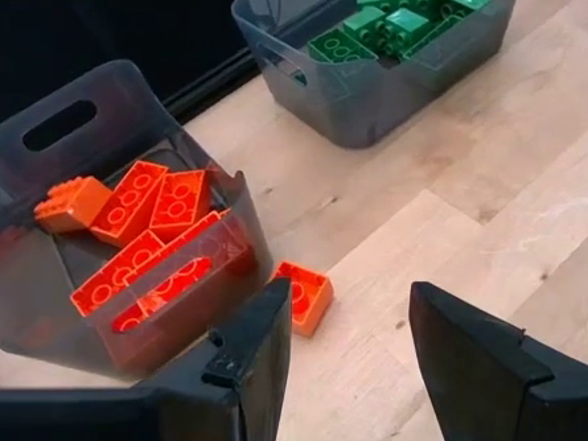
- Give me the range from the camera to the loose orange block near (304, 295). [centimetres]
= 23.9
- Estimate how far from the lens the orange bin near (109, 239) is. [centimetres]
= 30.0
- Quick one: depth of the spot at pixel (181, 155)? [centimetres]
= 35.6
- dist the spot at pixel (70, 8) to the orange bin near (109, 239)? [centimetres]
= 110.5
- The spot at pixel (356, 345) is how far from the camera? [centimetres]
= 23.6
